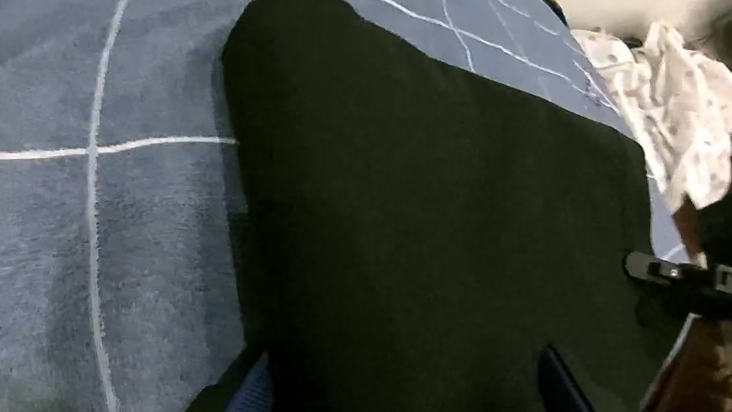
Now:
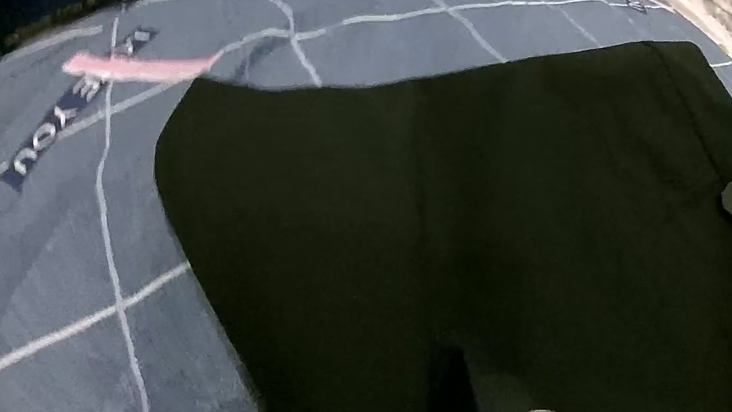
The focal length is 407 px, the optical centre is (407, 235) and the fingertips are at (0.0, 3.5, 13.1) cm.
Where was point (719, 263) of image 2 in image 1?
[613, 304]
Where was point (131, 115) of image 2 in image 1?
out of view
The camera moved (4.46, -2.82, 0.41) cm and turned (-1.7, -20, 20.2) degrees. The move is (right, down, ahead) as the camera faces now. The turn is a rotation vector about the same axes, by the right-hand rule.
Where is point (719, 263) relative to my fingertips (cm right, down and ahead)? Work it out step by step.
Same point in image 1: (613, 304)
Lens distortion: too large to triangulate
Estimated depth ≈ 14.2 cm
Right of the camera ≈ 14.0 cm
Down from the camera ≈ 1.3 cm
Offset = (right, down, depth) − fingertips = (14.0, 1.3, 14.2) − (0.0, 3.5, 13.1) = (14.0, -2.2, 1.1) cm
Would closing now pinch that exact spot? no
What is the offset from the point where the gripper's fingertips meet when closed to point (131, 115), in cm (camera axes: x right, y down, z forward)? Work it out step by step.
Same point in image 1: out of view, so can't triangulate
Estimated depth ≈ 17.2 cm
Right of the camera ≈ -14.6 cm
Down from the camera ≈ -6.4 cm
Offset = (right, down, depth) − fingertips = (-14.6, -6.4, 17.2) − (0.0, 3.5, 13.1) = (-14.6, -9.9, 4.1) cm
Would closing now pinch that exact spot? no
